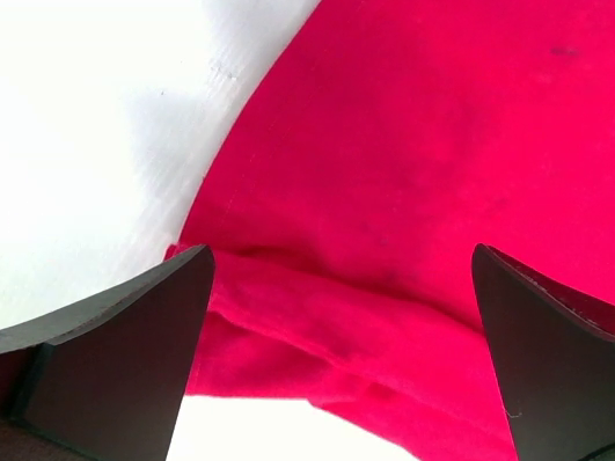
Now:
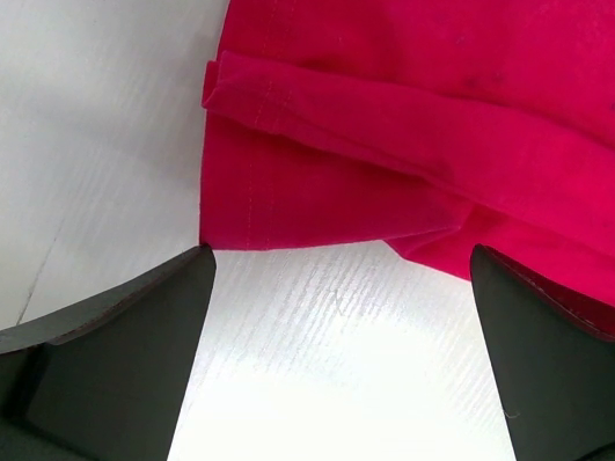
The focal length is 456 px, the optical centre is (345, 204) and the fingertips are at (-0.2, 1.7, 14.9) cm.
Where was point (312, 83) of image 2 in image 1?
[246, 273]
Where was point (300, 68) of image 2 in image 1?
[241, 257]
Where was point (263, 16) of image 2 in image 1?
[220, 211]
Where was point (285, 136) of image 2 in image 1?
[218, 313]
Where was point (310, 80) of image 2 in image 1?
[245, 270]
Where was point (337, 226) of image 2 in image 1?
[255, 382]
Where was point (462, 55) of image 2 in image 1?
[383, 254]
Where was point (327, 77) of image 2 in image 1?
[260, 267]
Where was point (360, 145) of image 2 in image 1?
[280, 324]
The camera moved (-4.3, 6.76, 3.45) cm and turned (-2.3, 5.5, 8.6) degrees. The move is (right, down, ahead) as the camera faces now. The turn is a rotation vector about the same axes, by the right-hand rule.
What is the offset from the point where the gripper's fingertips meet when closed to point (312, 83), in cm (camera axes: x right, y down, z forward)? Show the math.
Match in image 1: (246, 273)
Lens distortion: small
Without the rotation = (246, 273) rotated by (2.3, -5.5, -8.6) degrees = (210, 273)
Disparity in y = 273 − 83 = 190 px
Pixels from centre = 273 − 204 = 69 px
Depth = (focal length × move down − pixels from centre × move ahead) ÷ disparity = (456 × 6.76 − 69 × 3.45) ÷ 190 = (3082.56 − 238.05) ÷ 190 = 2844.51 ÷ 190 = 15.0 cm
Right of the camera = (x − centre x) × depth ÷ focal length = (312 − 345) × 15.0 ÷ 456 = -1.1 cm
Down from the camera = (y − centre y) × depth ÷ focal length = (83 − 204) × 15.0 ÷ 456 = -4.0 cm
From the fingertips = (right, down, depth) − fingertips = (-1.1, -4.0, 15.0) − (-0.2, 1.7, 14.9) = (-0.9, -5.7, 0.1) cm
Between the fingers? no
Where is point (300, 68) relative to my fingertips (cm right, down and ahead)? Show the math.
Match in image 1: (241, 257)
Lens distortion: small
Without the rotation = (241, 257) rotated by (2.3, -5.5, -8.6) degrees = (203, 258)
Disparity in y = 258 − 68 = 190 px
Pixels from centre = 258 − 204 = 54 px
Depth = (focal length × move down − pixels from centre × move ahead) ÷ disparity = (456 × 6.76 − 54 × 3.45) ÷ 190 = (3082.56 − 186.3) ÷ 190 = 2896.26 ÷ 190 = 15.2 cm
Right of the camera = (x − centre x) × depth ÷ focal length = (300 − 345) × 15.2 ÷ 456 = -1.5 cm
Down from the camera = (y − centre y) × depth ÷ focal length = (68 − 204) × 15.2 ÷ 456 = -4.5 cm
From the fingertips = (right, down, depth) − fingertips = (-1.5, -4.5, 15.2) − (-0.2, 1.7, 14.9) = (-1.3, -6.2, 0.3) cm
Between the fingers? no
